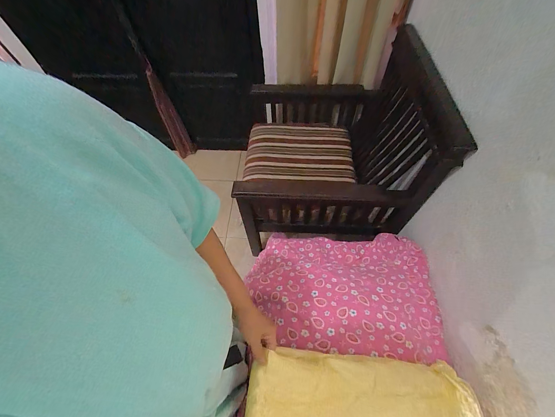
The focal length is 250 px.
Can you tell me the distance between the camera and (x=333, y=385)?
477 millimetres

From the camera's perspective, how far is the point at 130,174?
0.191 metres

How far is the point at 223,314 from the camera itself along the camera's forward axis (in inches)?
11.28

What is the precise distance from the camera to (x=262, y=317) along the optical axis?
0.441m

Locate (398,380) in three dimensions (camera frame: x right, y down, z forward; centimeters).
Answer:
(24.2, 34.4, 49.7)

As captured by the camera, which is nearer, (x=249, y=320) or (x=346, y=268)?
(x=249, y=320)

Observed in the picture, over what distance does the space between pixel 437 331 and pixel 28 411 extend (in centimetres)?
81.8

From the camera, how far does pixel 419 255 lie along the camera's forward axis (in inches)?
31.15

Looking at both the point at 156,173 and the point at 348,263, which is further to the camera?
the point at 348,263

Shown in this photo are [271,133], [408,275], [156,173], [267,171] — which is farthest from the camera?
[271,133]

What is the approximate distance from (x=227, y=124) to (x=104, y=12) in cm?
73.0

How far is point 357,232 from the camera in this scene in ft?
3.376

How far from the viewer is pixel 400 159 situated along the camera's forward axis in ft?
2.735

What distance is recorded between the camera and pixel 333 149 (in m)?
1.130

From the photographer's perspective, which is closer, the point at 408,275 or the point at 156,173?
the point at 156,173

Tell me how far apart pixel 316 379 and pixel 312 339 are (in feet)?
0.370

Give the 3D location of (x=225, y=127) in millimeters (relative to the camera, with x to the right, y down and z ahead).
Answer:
(-333, -513, 1580)

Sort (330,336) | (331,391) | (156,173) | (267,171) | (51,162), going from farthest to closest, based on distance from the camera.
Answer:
(267,171) > (330,336) > (331,391) > (156,173) > (51,162)

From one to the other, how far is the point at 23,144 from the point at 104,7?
1411 mm

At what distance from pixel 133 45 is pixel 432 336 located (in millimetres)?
1726

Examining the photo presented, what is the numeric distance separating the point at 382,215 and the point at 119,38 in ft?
4.776

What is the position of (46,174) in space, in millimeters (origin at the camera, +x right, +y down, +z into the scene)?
(-134, -19, 144)

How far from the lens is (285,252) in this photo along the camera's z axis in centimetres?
80.2
